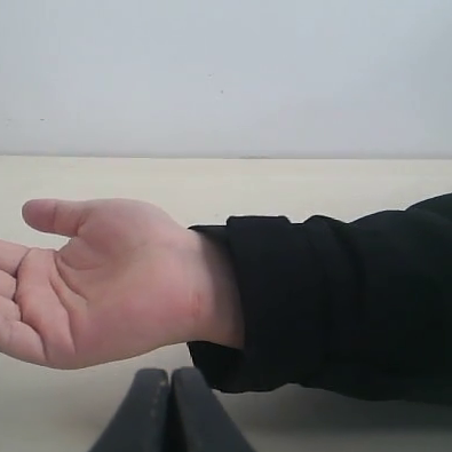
The left-right offset of the black sleeve seen at (374,303) with respect to the end effector is 3.8 in to the right.
Ignoring sideways offset, the black sleeve seen at (374,303) is ahead of the fingertips along the tool axis by 5.3 in.
